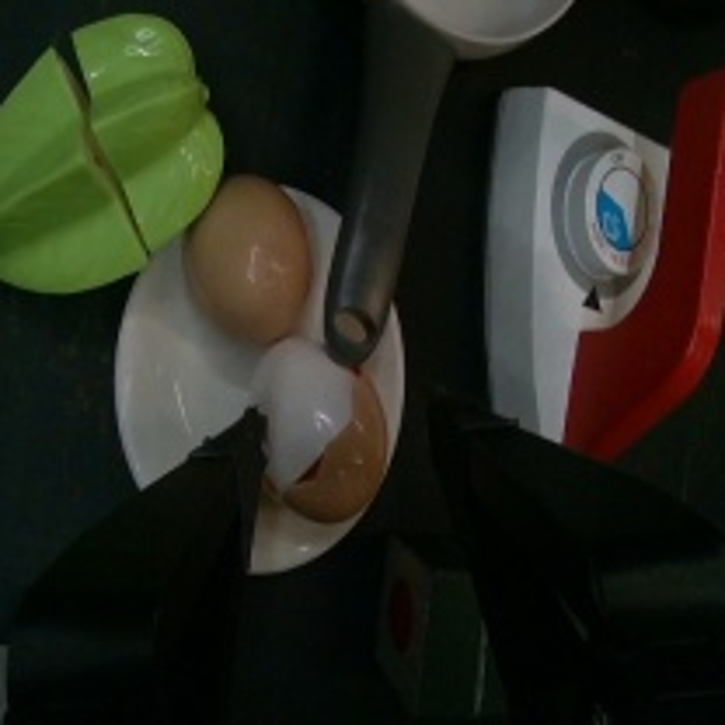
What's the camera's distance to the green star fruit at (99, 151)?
From where the picture was taken, the green star fruit at (99, 151) is about 13.8 centimetres away.

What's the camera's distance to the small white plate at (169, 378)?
From where the picture was taken, the small white plate at (169, 378) is about 17.9 centimetres away.

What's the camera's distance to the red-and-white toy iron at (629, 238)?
From where the picture was taken, the red-and-white toy iron at (629, 238) is about 21.0 centimetres away.

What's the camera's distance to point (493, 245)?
From where the picture was taken, point (493, 245) is about 22.0 centimetres away.

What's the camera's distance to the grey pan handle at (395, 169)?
From where the picture was taken, the grey pan handle at (395, 169) is about 17.2 centimetres away.

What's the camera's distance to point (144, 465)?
From where the picture was taken, point (144, 465) is about 17.6 centimetres away.

